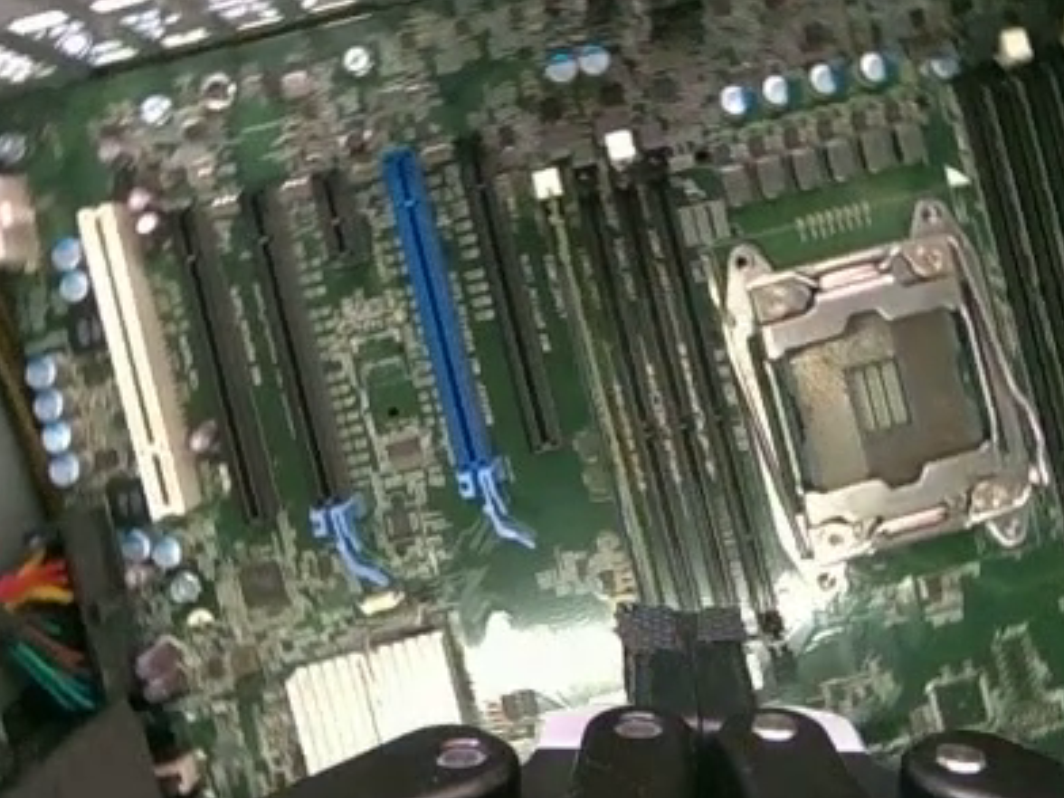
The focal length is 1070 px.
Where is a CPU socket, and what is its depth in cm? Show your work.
Location: (894, 422)
Edge pixels: (851, 255), (919, 538)
Size in the image = sqrt((919 - 851)^2 + (538 - 255)^2) = 291 px
Physical size: about 8.3 cm
Depth = focal length * physical size / size in the image = 1070 * 8.3 / 291 = 30.5 cm
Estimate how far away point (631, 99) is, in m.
0.307
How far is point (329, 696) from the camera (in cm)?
29.2
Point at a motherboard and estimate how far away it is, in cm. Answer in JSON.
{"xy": [690, 261], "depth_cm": 30.6}
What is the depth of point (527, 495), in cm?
30.3
